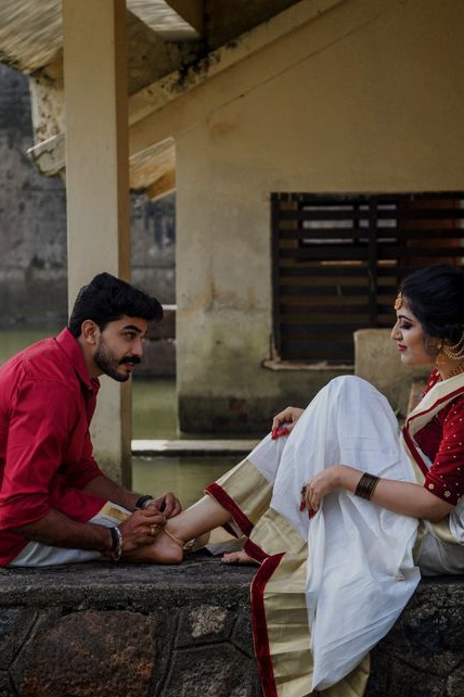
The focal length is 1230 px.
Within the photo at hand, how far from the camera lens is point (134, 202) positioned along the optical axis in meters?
20.3

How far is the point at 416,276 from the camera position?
3293 millimetres

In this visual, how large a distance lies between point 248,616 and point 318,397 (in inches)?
22.4

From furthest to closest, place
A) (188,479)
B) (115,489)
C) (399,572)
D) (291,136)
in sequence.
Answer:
(291,136) > (188,479) > (115,489) > (399,572)

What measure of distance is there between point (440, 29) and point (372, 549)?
676 centimetres

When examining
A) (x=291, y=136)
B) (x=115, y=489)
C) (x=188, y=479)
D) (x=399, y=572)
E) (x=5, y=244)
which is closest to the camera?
(x=399, y=572)

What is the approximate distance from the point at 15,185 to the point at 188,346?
40.3 feet

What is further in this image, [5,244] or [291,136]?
[5,244]

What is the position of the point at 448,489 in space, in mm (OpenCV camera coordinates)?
(531, 345, 3022)

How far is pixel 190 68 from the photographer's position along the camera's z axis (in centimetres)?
922

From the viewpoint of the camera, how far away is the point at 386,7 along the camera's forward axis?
29.7 ft

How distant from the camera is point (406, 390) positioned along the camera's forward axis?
8.52 metres

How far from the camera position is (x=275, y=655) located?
2965mm

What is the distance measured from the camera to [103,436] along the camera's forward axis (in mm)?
6995

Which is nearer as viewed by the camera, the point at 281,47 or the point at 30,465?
the point at 30,465

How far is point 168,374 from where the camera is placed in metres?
14.5

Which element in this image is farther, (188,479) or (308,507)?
(188,479)

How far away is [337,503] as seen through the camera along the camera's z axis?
3.12 metres

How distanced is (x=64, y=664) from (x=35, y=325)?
59.9 feet

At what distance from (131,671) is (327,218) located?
6.62 meters

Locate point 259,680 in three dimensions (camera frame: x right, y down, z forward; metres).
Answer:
(0.07, 0.80, 3.01)

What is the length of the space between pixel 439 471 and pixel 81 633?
97cm

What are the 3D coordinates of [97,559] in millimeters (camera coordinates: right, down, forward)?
(-371, 579, 3402)
